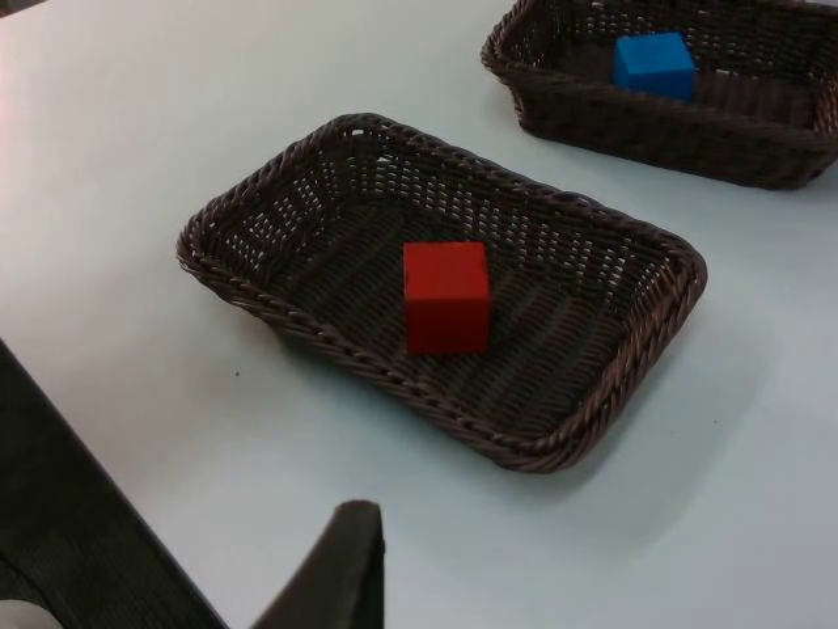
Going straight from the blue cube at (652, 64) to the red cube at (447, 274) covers 268 millimetres.
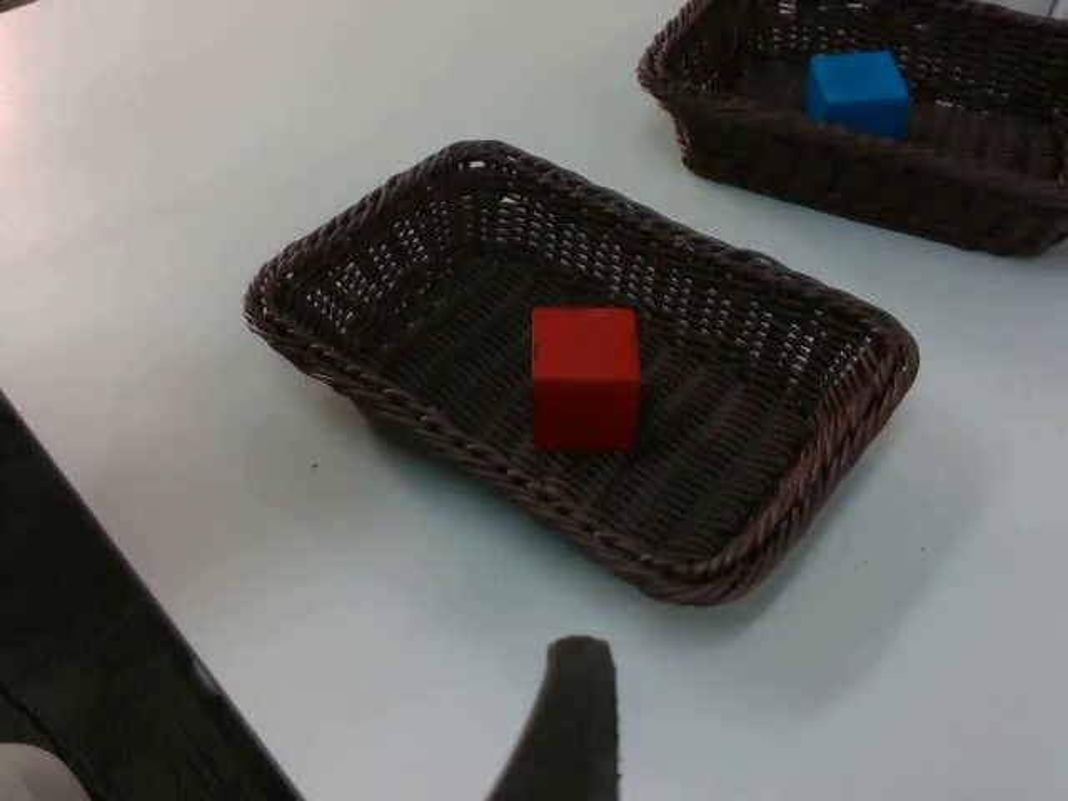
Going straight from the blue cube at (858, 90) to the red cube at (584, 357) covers 276 millimetres.
